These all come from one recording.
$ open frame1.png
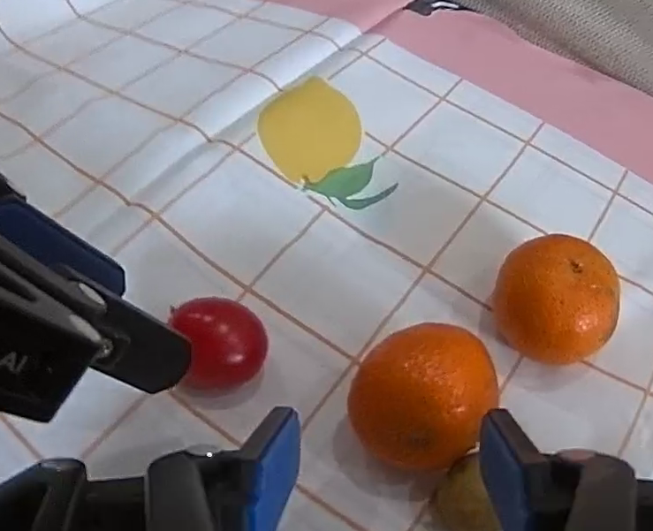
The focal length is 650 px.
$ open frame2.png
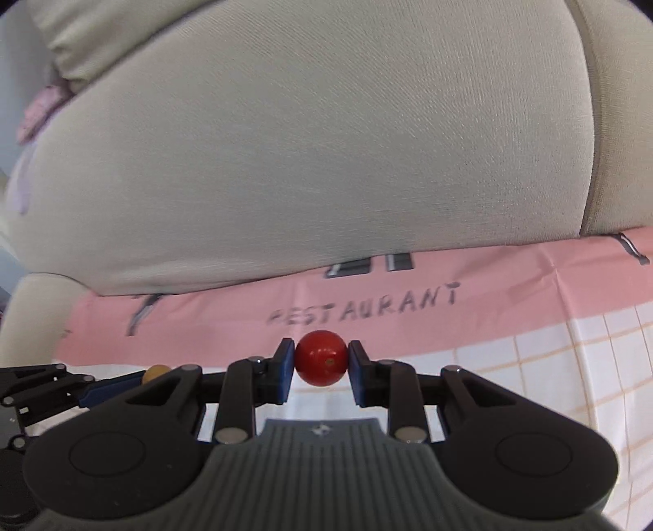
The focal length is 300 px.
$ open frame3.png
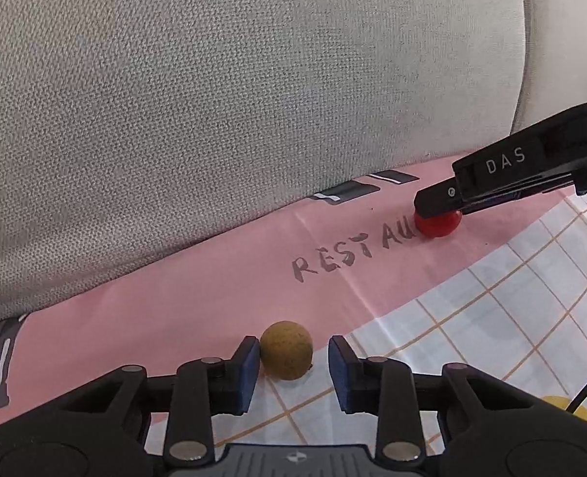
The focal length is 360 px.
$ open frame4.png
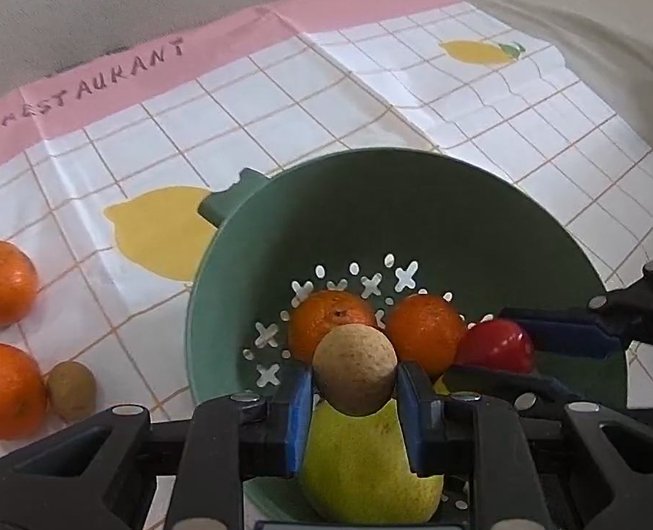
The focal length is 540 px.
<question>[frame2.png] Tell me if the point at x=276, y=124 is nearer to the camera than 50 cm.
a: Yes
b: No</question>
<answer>a: Yes</answer>
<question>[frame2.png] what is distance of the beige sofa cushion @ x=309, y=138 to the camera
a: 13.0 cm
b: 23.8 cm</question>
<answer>b: 23.8 cm</answer>
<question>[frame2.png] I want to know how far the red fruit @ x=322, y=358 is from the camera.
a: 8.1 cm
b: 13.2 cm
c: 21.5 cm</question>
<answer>b: 13.2 cm</answer>
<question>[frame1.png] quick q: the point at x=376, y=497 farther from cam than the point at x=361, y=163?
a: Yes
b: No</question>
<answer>b: No</answer>
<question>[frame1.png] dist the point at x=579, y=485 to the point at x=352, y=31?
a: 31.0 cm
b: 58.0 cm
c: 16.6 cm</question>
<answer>a: 31.0 cm</answer>
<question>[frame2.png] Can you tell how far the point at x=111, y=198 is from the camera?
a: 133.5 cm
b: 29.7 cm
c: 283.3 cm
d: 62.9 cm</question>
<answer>b: 29.7 cm</answer>
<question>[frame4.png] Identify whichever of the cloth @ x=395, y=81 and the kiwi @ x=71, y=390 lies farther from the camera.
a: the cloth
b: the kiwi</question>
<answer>a: the cloth</answer>
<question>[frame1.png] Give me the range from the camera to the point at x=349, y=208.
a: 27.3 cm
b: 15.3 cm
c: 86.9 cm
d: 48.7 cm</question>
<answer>a: 27.3 cm</answer>
